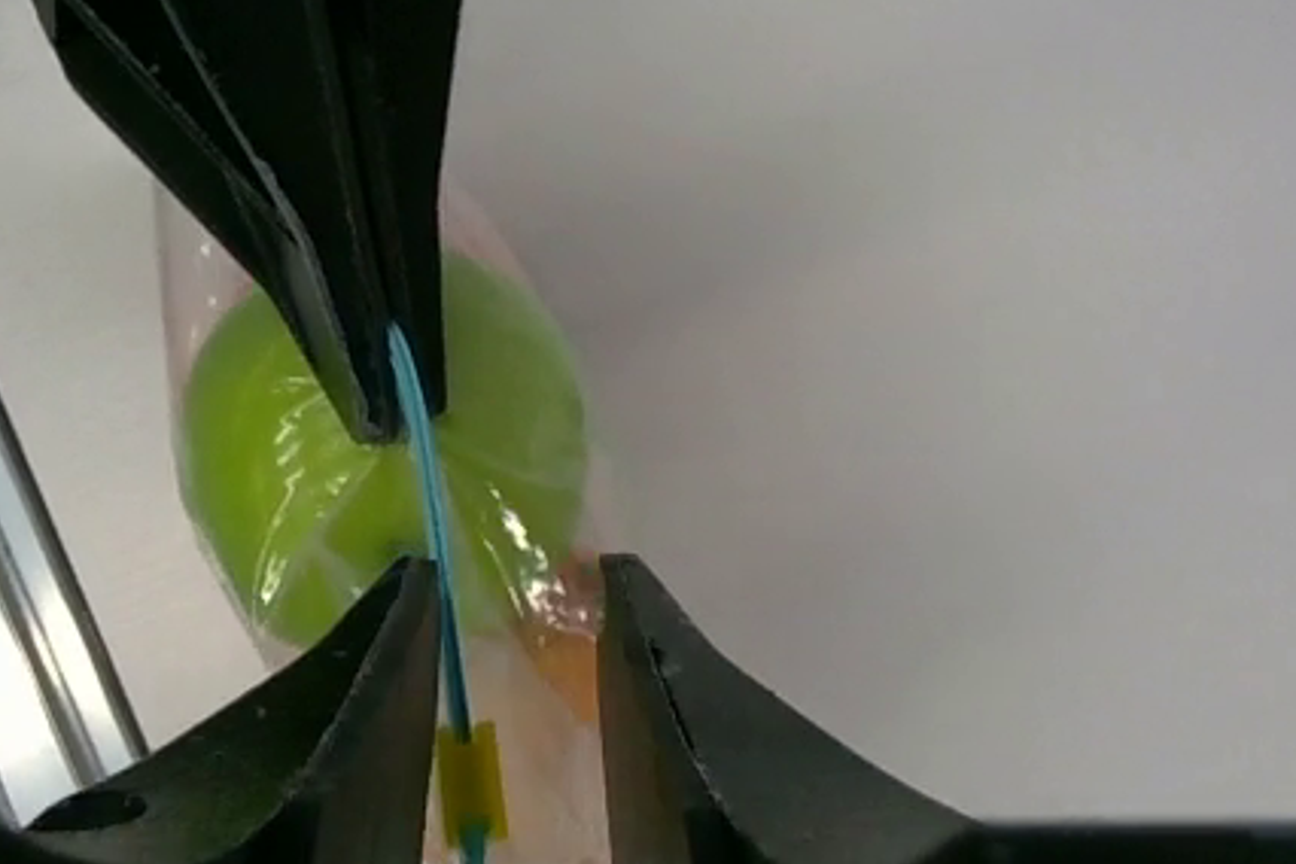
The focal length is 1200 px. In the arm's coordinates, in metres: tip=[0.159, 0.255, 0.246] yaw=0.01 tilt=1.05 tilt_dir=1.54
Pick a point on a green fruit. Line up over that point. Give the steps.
Green fruit: at (305, 509)
Where the gripper would land: (498, 586)
Gap right in the image ≈ -0.031 m
Gap up in the image ≈ 0.012 m
Image right, in the arm's axes = (cos(yaw), sin(yaw)) = (cos(0.01), sin(0.01)) = (1.000, 0.010)
Image up, in the arm's axes = (-sin(yaw), cos(yaw)) = (-0.010, 1.000)
Move = gap right · image right + gap up · image up = -0.031 · (1.000, 0.010) + 0.012 · (-0.010, 1.000) = (-0.031, 0.012) m
New position = tip + move = (0.159, 0.255) + (-0.031, 0.012) = (0.128, 0.267) m
Length of the move = √((-0.031)² + 0.012²) = 0.033 m
Lined up already (within 0.02 m)? 0.033 ≥ 0.02, so no
